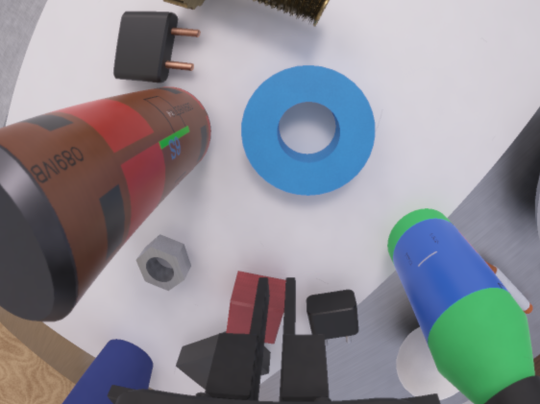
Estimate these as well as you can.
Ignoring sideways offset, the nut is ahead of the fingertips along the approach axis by 0.052 metres.
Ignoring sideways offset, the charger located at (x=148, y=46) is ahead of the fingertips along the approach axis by 0.046 metres.
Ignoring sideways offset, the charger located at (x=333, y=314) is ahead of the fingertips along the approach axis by 0.038 metres.
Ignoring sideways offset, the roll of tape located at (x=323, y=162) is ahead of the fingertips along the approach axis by 0.042 metres.
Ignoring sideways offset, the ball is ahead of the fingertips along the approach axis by 0.012 metres.
